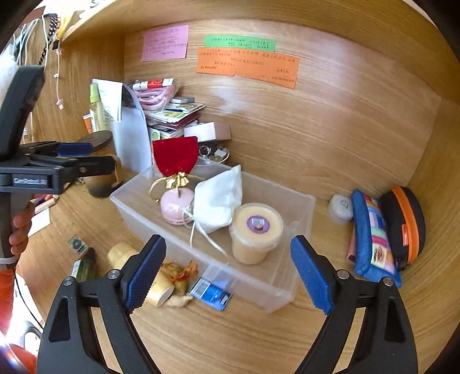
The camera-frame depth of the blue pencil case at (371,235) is 21.0 centimeters.
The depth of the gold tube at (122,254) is 19.6 centimeters.
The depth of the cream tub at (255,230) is 20.5 centimeters.
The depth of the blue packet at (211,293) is 19.5 centimeters.
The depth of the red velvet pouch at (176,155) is 28.2 centimeters.
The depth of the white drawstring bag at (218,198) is 23.8 centimeters.
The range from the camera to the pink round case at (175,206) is 26.0 centimeters.
